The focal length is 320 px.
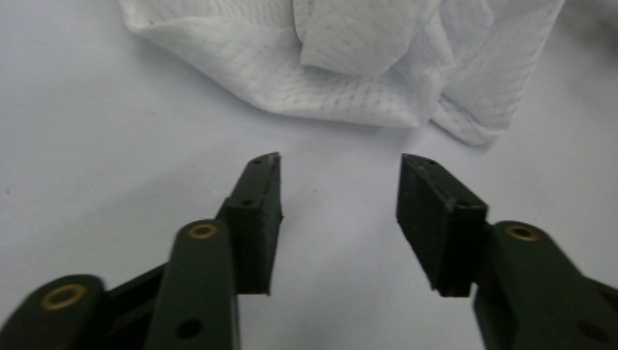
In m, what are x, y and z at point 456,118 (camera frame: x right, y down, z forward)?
(0.084, -0.032, 0.179)

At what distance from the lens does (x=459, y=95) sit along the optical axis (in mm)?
174

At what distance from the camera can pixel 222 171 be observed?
13.9 centimetres

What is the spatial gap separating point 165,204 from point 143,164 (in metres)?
0.02

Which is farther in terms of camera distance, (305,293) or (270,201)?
(305,293)

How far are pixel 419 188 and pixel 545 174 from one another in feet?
0.51

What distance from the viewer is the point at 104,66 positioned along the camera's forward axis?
0.463ft

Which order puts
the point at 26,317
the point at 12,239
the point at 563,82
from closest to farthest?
the point at 26,317 → the point at 12,239 → the point at 563,82

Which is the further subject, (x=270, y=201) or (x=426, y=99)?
(x=426, y=99)

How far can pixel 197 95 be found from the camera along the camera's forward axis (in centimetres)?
14.8

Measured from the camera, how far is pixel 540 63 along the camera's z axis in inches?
9.27

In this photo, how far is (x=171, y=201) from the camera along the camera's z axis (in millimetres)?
128

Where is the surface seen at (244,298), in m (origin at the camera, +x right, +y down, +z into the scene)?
(-0.025, 0.048, 0.123)

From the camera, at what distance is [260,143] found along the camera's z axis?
0.15 meters

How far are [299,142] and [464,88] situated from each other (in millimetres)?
96

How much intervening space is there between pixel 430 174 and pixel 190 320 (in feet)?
0.23

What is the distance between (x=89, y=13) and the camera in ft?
0.49
